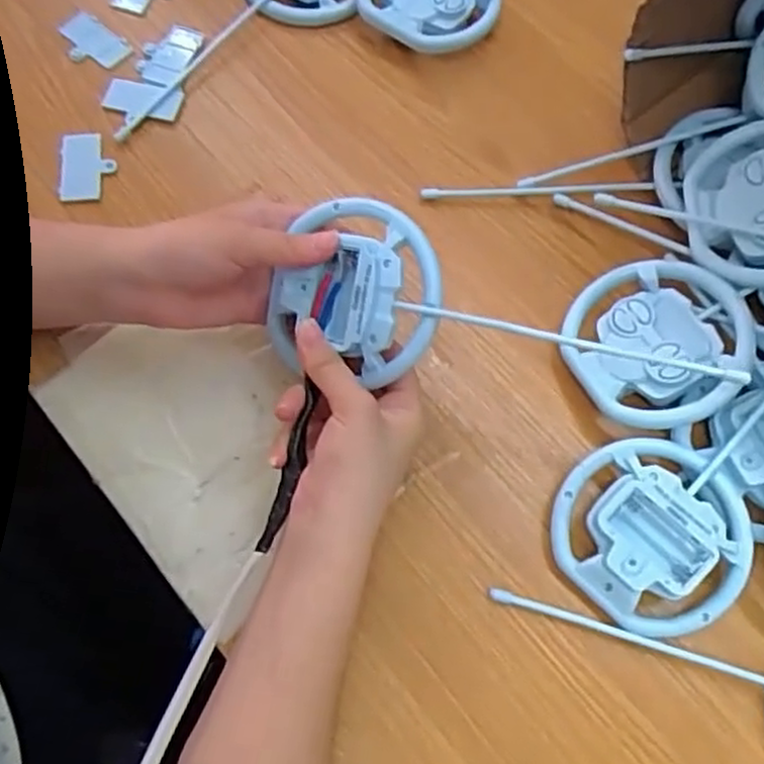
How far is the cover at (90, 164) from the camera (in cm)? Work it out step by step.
Opposite edges: (88, 133), (87, 202)
True size ≈ 4.4 cm
Size in pixels = √((88 - 87)² + (202 - 133)²) = 69 px
Focal length ≈ 750 px
Depth = focal length · true size / size in pixels = 750 · 4.4 / 69 = 47.8 cm
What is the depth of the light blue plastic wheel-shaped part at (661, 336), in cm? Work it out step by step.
Opposite edges: (559, 347), (755, 347)
True size ≈ 11.3 cm
Size in pixels = 755 - 559 = 196 px
Depth = focal length · true size / size in pixels = 750 · 11.3 / 196 = 43.2 cm
